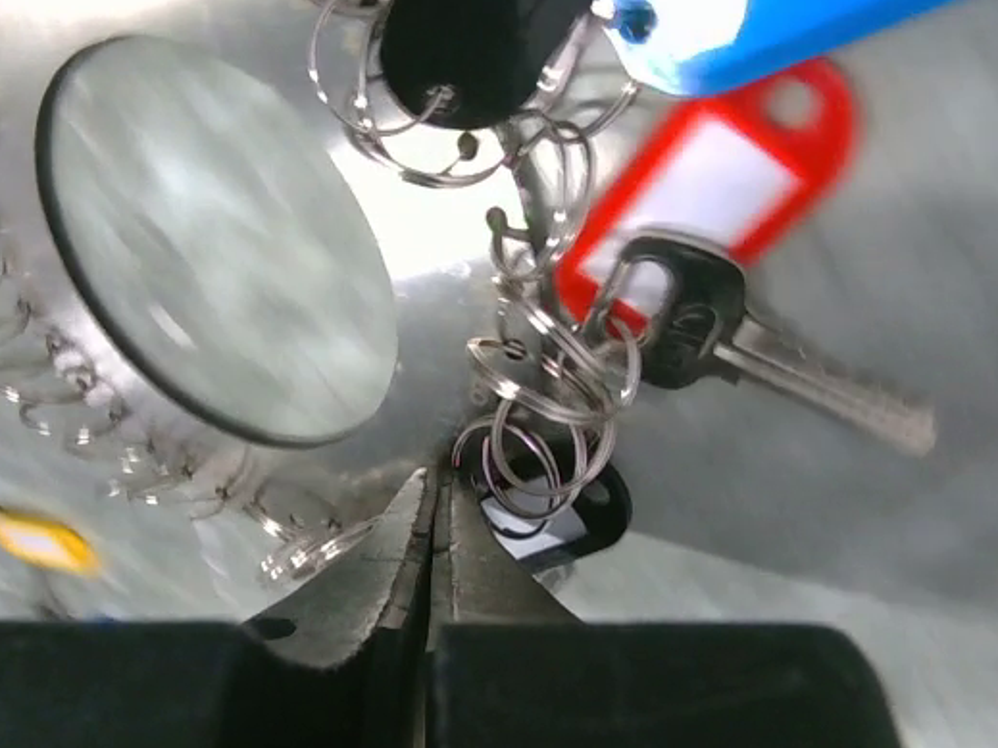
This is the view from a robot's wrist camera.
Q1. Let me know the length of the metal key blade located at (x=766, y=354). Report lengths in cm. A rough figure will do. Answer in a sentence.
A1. At full length, the metal key blade located at (x=766, y=354) measures close to 3 centimetres.

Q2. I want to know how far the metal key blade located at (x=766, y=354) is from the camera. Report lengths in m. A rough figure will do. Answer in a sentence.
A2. The camera sees the metal key blade located at (x=766, y=354) at a depth of 0.11 metres.

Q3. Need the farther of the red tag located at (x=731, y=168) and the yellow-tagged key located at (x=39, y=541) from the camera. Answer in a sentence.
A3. Comparing the yellow-tagged key located at (x=39, y=541) and the red tag located at (x=731, y=168), the more distant object is the yellow-tagged key.

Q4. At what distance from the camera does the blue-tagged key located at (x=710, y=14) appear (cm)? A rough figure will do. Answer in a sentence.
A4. The blue-tagged key located at (x=710, y=14) sits 9 centimetres from the camera.

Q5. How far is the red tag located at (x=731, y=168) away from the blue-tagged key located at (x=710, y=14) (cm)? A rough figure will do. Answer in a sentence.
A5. The distance from the red tag located at (x=731, y=168) to the blue-tagged key located at (x=710, y=14) is 2 centimetres.

